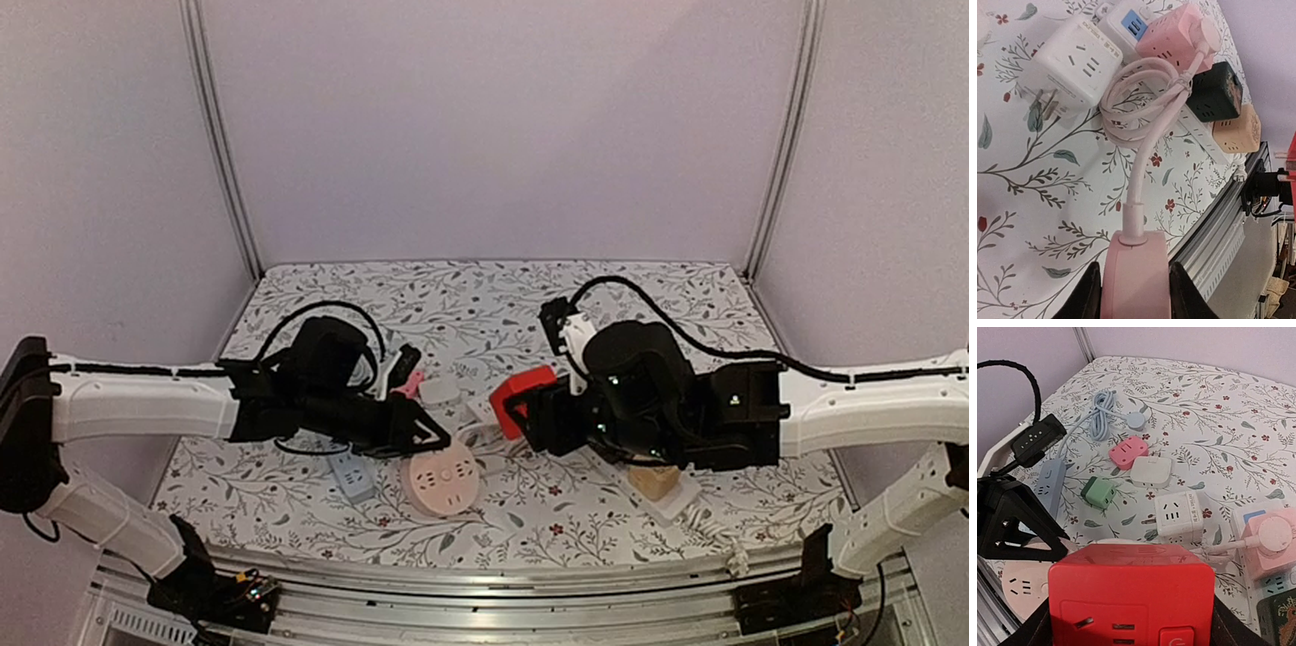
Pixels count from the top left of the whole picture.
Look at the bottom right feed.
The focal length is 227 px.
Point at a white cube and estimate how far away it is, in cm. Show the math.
Location: (1176, 515)
Edge pixels: (1155, 520), (1202, 515)
Span in the image = √((1202 − 1155)² + (520 − 515)²) = 47 px
Actual span ≈ 5.8 cm
Depth = focal length × actual span / span in the image = 227 × 5.8 / 47 = 28.0 cm
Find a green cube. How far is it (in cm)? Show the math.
Location: (1098, 492)
Edge pixels: (1085, 485), (1112, 499)
Span in the image = √((1112 − 1085)² + (499 − 485)²) = 30 px
Actual span ≈ 4.9 cm
Depth = focal length × actual span / span in the image = 227 × 4.9 / 30 = 37.1 cm
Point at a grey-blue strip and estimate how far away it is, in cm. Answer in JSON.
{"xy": [1049, 487], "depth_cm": 38.8}
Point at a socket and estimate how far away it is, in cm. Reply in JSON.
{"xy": [1023, 589], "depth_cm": 19.6}
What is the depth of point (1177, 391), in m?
0.50
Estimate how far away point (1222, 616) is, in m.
0.07
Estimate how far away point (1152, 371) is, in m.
0.58
